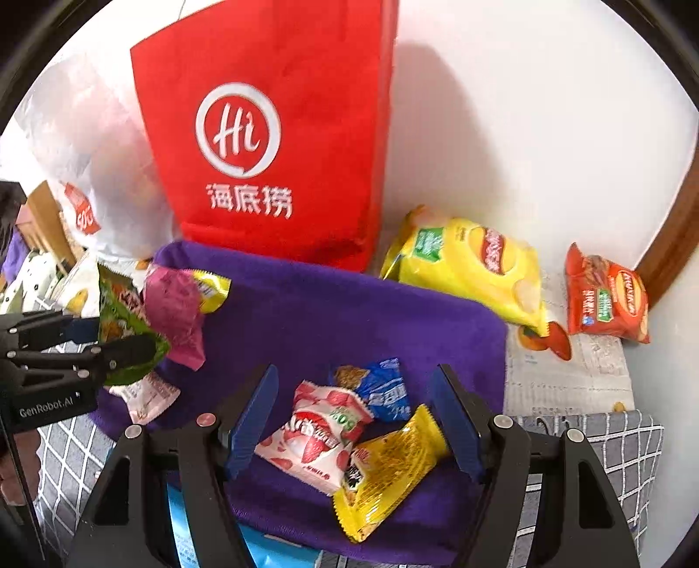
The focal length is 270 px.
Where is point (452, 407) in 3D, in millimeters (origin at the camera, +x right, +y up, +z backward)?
(35, -39, -86)

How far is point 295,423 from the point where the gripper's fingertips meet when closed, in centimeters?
6.2

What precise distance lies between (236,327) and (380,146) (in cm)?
19.6

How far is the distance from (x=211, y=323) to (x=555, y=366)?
349 mm

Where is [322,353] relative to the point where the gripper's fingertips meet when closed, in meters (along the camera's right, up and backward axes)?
(-0.028, -0.009, -0.087)

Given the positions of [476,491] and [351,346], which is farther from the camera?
[351,346]

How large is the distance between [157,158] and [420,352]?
314 mm

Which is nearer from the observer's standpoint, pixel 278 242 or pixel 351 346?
pixel 351 346

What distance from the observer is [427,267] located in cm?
23.9

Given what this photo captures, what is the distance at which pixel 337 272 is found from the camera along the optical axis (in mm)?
232

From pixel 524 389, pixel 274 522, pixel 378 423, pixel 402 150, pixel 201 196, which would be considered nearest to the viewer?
pixel 274 522

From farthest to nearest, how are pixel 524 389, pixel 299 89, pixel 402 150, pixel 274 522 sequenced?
1. pixel 402 150
2. pixel 524 389
3. pixel 299 89
4. pixel 274 522

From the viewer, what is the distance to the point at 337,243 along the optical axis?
228 millimetres

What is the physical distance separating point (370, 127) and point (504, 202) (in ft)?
0.70

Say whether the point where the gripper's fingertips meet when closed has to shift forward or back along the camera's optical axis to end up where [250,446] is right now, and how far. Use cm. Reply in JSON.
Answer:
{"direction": "back", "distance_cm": 5.6}

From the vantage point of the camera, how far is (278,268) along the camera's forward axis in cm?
23.8

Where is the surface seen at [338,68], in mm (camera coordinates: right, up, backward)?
(-10, 137, -118)

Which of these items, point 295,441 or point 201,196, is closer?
point 295,441

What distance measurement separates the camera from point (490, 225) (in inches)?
11.85

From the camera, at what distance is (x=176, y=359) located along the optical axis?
0.17m

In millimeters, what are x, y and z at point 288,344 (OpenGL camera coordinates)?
(-56, -40, -220)

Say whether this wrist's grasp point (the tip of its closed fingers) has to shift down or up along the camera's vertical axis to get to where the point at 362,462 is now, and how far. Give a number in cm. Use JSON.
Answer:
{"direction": "down", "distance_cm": 5.7}

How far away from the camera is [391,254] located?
0.842 feet

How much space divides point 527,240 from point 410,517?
34.0 centimetres

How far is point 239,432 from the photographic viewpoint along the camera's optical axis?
0.226ft

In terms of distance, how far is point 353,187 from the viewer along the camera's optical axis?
0.18 metres

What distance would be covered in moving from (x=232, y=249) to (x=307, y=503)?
0.803 feet
